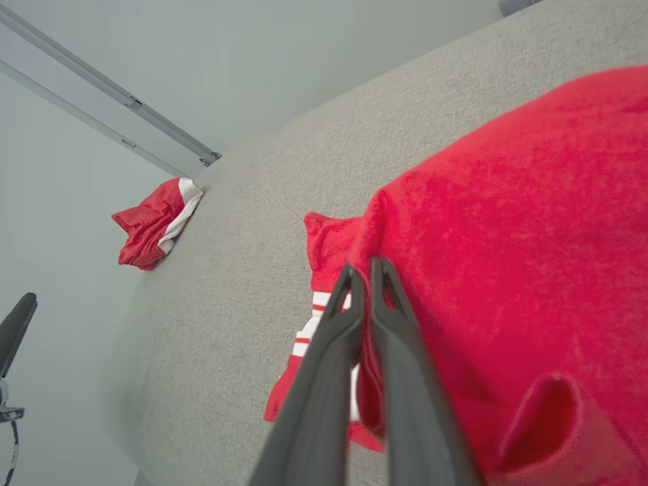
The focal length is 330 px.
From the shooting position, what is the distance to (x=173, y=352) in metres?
0.402

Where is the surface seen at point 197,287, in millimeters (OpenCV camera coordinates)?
(-154, 55, 425)

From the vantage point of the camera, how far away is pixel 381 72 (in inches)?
27.84

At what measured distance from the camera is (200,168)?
1.174 m

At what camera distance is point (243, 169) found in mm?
527

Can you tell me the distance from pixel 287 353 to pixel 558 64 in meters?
0.296

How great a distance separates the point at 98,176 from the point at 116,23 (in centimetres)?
39.1

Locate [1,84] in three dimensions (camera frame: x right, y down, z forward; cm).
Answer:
(-78.3, -38.5, 83.9)

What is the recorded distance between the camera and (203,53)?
2.660ft

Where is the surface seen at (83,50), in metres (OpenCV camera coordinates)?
(-0.633, -0.507, 0.910)

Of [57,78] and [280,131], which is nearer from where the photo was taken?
[280,131]

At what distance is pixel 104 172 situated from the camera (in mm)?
972

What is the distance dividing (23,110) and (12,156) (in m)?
0.126

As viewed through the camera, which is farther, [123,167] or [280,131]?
[123,167]

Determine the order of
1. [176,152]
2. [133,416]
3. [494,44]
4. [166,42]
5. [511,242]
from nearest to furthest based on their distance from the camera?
[511,242], [494,44], [133,416], [166,42], [176,152]

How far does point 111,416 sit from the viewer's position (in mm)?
467

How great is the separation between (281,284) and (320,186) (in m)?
0.107

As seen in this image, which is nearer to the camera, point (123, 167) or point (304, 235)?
point (304, 235)

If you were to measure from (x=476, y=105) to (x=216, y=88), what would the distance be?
2.695 ft

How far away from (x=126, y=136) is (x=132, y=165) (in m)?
0.089

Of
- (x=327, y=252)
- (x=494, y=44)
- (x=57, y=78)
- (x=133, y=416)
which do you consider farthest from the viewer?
(x=57, y=78)

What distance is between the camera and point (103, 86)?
0.992 metres

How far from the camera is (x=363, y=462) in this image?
0.190 meters
